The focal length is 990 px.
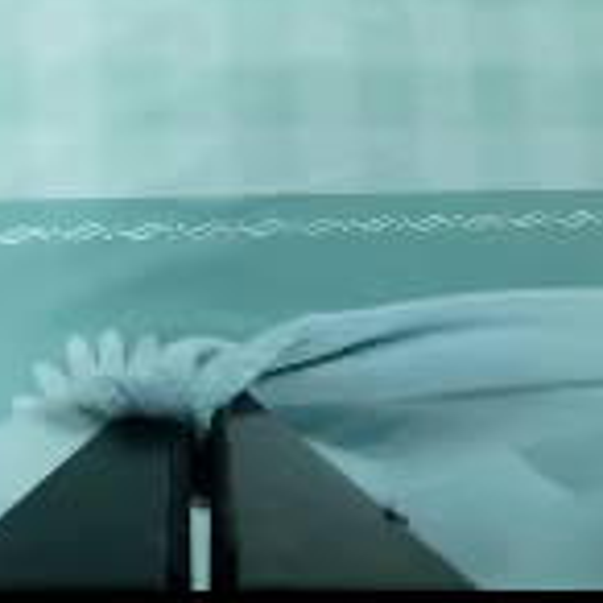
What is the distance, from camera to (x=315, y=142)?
22.60 inches

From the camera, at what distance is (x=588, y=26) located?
2.128 feet

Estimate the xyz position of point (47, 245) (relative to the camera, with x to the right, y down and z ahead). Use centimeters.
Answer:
(-13.3, -2.9, 51.3)

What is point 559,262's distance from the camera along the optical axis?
0.621m

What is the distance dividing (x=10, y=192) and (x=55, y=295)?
6.0 cm

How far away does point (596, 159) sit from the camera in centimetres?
63.9

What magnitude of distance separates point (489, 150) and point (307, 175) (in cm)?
12.0

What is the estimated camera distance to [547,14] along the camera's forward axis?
0.639 meters

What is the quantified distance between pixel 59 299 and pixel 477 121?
0.906 ft

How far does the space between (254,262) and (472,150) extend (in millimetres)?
158

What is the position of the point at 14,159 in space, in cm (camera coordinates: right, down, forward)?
(-15.2, -7.5, 51.3)

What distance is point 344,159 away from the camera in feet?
1.901

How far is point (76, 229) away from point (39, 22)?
117 mm

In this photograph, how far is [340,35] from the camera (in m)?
0.588

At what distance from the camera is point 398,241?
0.585 meters

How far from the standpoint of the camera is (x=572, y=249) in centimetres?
62.5

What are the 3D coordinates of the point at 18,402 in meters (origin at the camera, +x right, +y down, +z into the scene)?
(-0.144, 0.052, 0.500)

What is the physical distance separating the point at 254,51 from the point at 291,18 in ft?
0.106
